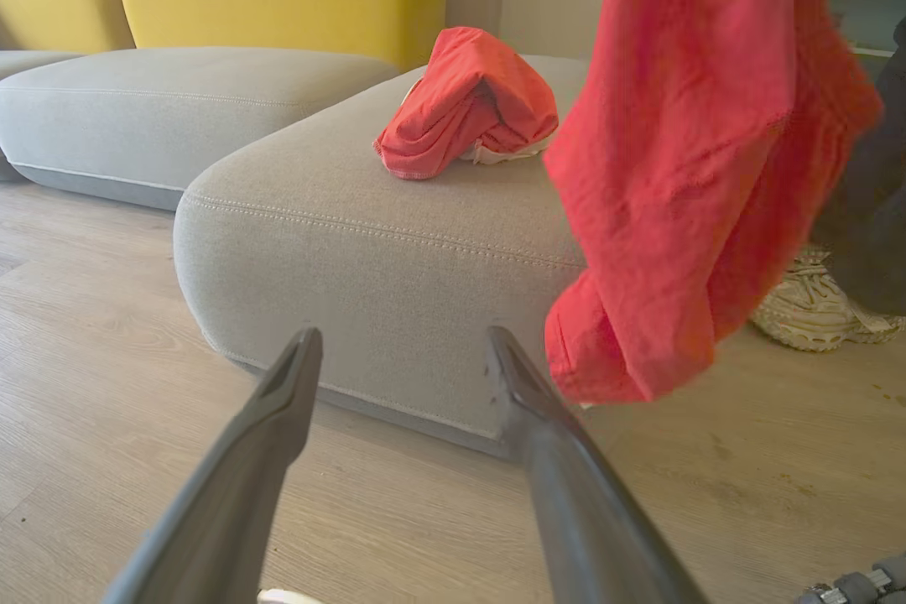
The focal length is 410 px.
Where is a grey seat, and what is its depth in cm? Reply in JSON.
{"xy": [401, 262], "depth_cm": 38.9}
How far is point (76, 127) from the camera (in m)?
1.04
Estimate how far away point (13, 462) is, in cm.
55.8
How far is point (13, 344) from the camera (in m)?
0.74
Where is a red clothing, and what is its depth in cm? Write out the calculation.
Position in the image: (482, 97)
Opposite edges: (414, 88), (518, 150)
Apparent size = sqrt((518 - 414)^2 + (150 - 88)^2) = 121 px
True size: about 11.7 cm
Distance = focal length * true size / apparent size = 410 * 11.7 / 121 = 39.6 cm
